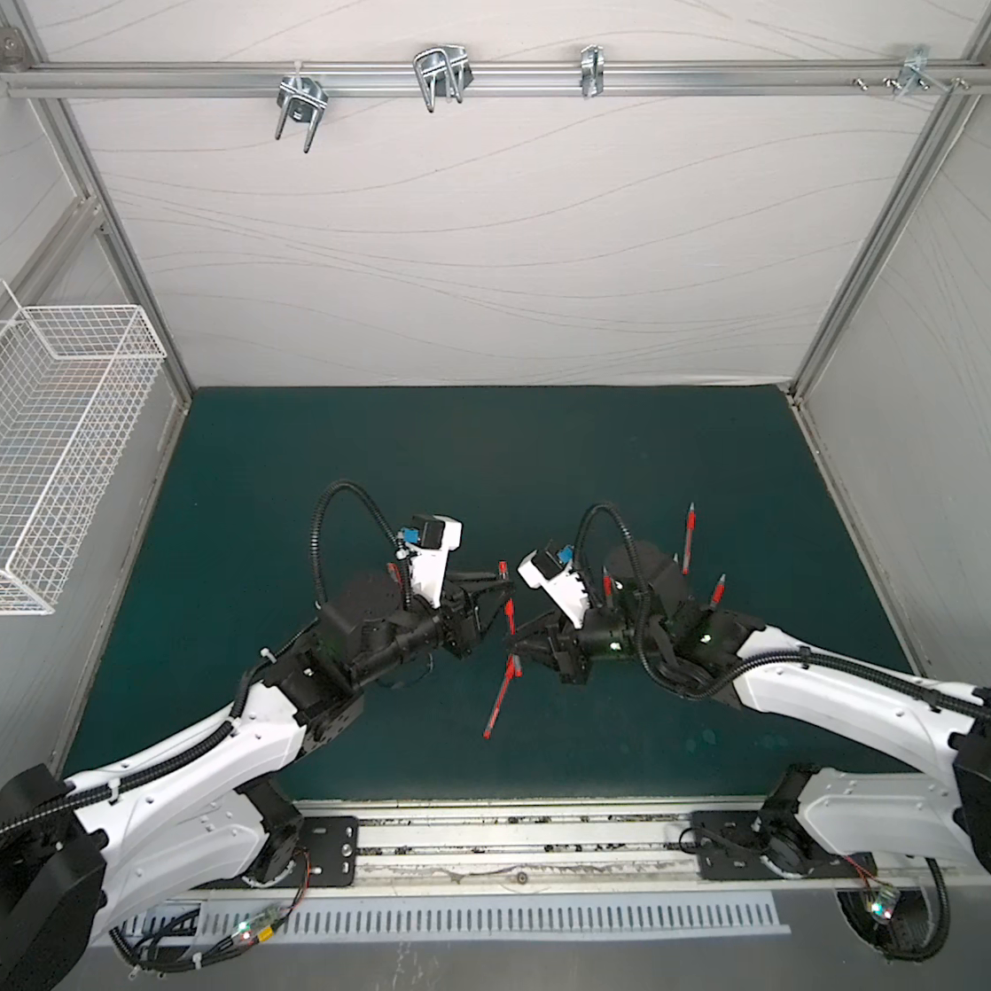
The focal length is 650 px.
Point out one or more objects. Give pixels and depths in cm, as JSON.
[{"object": "small metal bracket", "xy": [593, 82], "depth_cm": 79.7}, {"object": "white slotted cable duct", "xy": [207, 921], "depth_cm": 71.1}, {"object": "aluminium crossbar rail", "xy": [17, 78], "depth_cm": 78.7}, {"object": "aluminium base rail", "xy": [408, 850], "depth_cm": 76.5}]
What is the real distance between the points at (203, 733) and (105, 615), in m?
0.598
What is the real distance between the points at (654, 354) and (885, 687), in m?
0.799
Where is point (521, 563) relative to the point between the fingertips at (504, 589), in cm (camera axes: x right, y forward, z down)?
1.8, -2.3, -3.4
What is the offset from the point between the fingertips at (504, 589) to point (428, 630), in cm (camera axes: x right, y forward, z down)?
-8.3, -8.2, 2.6
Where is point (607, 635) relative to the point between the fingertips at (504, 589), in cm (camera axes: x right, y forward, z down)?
10.7, -6.1, 3.7
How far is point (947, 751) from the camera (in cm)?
45.0
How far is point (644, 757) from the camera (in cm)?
82.8
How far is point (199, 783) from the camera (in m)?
0.487
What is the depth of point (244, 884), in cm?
72.6
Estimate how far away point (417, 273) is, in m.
1.082
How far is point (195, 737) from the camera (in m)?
0.511
